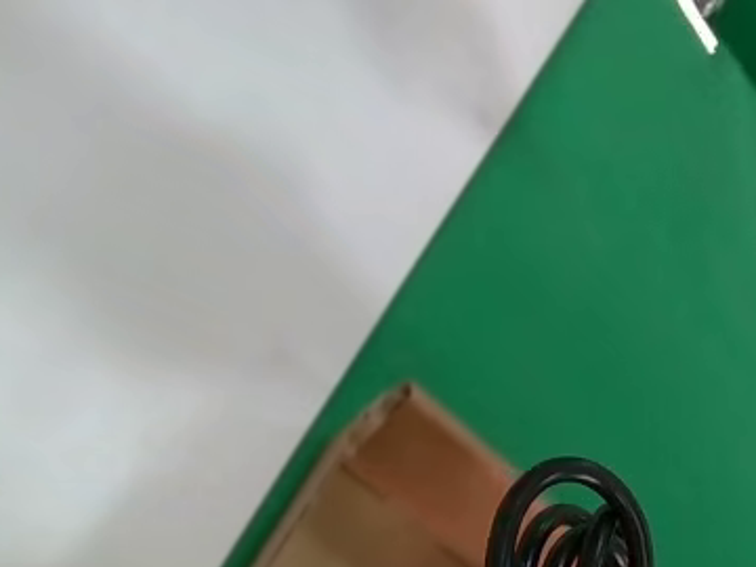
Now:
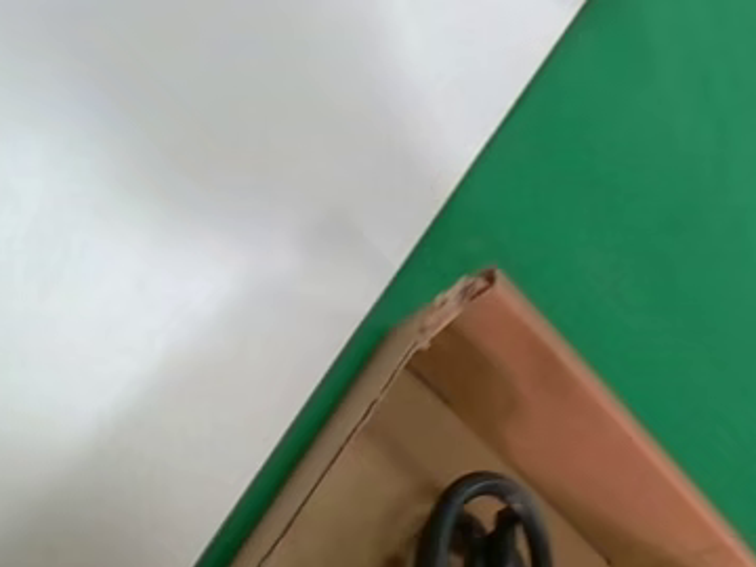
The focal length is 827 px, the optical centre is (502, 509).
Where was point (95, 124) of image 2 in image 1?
[64, 292]
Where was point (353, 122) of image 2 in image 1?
[288, 266]
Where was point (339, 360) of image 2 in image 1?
[284, 469]
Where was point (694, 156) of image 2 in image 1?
[605, 261]
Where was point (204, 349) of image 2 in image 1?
[164, 470]
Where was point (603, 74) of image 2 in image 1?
[515, 200]
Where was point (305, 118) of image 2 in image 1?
[245, 267]
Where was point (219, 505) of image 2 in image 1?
out of view
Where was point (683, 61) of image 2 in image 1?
[589, 181]
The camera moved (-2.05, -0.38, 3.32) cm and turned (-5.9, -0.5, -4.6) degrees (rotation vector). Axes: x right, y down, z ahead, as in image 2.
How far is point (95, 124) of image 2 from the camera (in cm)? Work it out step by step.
Same point in image 1: (64, 292)
Lens distortion: small
With the camera's turn undone = (64, 292) rotated by (5.9, 0.5, 4.6) degrees = (81, 164)
Disparity in y = 164 − 124 = 40 px
Pixels from centre = 164 − 509 = -345 px
Depth = (focal length × move down − pixels from centre × move ahead) / disparity = (827 × (-0.38) − (-345) × 3.32) / 40 = (-314.26 − (-1145.4)) / 40 = 831.14 / 40 = 20.8 cm
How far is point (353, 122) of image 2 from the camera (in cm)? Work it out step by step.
Same point in image 1: (288, 266)
Lens distortion: small
With the camera's turn undone = (288, 266) rotated by (5.9, 0.5, 4.6) degrees = (312, 154)
Disparity in x = 312 − 353 = -41 px
Pixels from centre = 312 − 502 = -190 px
Depth = (focal length × move right − pixels from centre × move ahead) / disparity = (827 × (-2.05) − (-190) × 3.32) / (-41) = (-1695.35 − (-630.8)) / (-41) = -1064.55 / (-41) = 26.0 cm
